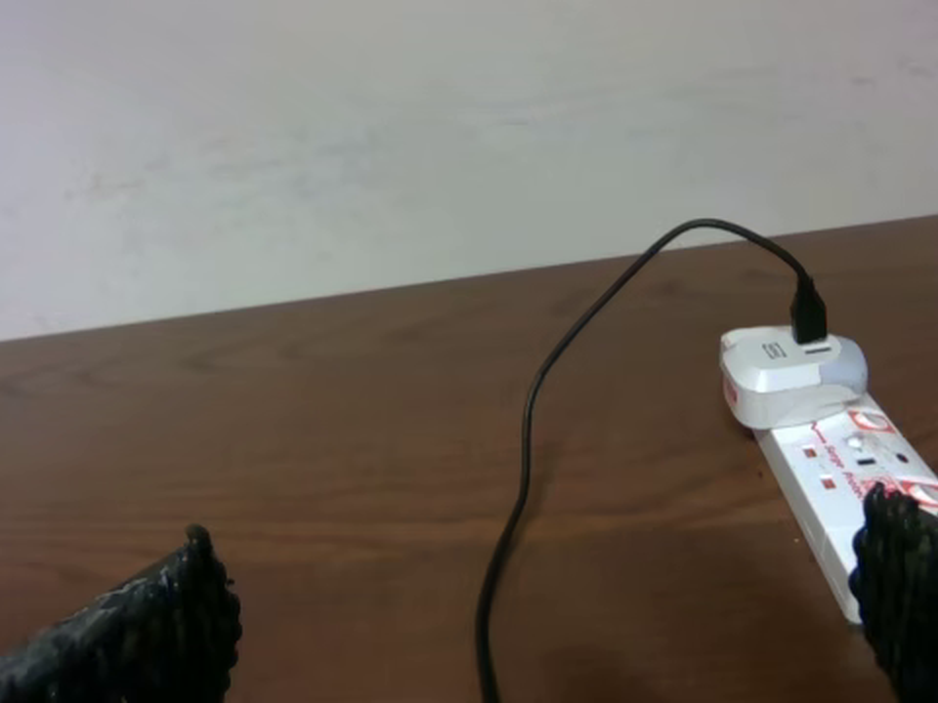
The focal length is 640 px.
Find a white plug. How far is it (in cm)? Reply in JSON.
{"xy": [790, 381], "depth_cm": 32.1}
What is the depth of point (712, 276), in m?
0.554
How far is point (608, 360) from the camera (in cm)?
46.3
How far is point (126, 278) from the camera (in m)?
0.641
